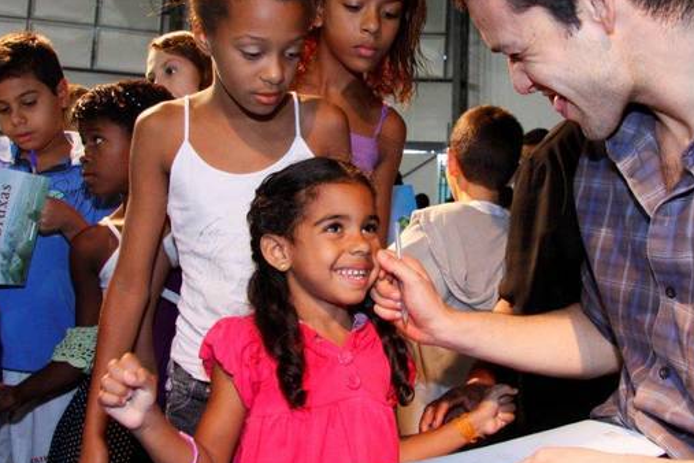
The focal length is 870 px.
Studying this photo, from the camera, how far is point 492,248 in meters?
2.95

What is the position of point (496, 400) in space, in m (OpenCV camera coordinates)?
(0.30, 0.34, 1.77)

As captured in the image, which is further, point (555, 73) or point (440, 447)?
point (440, 447)

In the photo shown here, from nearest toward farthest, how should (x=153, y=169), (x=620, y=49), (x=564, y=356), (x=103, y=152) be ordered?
(x=620, y=49), (x=564, y=356), (x=153, y=169), (x=103, y=152)

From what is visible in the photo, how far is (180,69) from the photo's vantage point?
10.1 ft

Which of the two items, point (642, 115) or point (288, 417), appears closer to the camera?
point (642, 115)

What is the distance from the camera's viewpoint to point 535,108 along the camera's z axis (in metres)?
11.1

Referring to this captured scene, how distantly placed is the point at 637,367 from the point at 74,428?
4.82 ft

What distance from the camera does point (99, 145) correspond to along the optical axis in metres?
2.58

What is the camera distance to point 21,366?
2.66 m

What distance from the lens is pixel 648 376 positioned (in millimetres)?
1319

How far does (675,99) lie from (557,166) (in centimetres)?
76

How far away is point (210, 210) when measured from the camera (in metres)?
1.83

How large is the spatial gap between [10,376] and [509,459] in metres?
1.90

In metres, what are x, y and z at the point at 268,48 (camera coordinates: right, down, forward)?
(-0.16, -0.38, 1.82)

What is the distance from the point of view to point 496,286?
2.90 meters

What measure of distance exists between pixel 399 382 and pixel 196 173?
1.98 feet

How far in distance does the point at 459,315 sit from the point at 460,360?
1.29 meters

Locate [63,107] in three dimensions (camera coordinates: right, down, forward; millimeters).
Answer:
(-937, -412, 2937)

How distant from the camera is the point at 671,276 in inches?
48.6

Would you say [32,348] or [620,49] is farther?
[32,348]

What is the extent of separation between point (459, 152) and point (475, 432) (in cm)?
153

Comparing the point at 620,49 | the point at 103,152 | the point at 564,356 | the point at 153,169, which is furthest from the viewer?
the point at 103,152
